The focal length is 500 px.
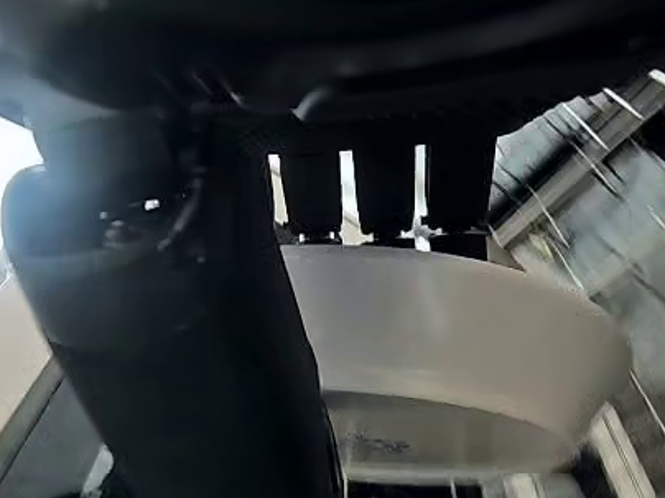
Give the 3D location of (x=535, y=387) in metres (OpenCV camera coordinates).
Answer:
(0.047, 0.032, 0.116)

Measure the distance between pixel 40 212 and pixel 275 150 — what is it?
0.036 m

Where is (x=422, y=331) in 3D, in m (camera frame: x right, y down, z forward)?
(0.019, 0.018, 0.108)

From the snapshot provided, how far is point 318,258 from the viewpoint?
0.113 metres

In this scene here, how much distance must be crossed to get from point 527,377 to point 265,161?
83mm

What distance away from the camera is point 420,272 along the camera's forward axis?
11.0cm

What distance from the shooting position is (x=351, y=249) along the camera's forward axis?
0.375 ft

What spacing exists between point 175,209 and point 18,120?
0.019 metres

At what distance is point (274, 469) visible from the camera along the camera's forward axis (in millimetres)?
67

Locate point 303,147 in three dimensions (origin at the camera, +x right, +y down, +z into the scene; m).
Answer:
(-0.005, -0.018, 0.090)

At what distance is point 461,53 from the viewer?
0.049 m

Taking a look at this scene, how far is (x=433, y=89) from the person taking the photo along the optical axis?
5.3 cm

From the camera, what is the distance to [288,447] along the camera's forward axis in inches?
2.65

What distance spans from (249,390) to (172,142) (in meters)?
0.031

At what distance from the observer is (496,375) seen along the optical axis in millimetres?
112

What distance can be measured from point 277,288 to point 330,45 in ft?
0.096

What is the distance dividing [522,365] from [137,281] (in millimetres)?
93

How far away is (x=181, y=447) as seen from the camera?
0.204 feet
